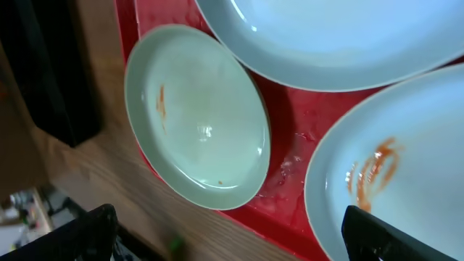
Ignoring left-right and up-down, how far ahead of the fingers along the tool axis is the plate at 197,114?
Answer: 0.15 meters
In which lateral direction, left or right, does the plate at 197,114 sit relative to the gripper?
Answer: Left
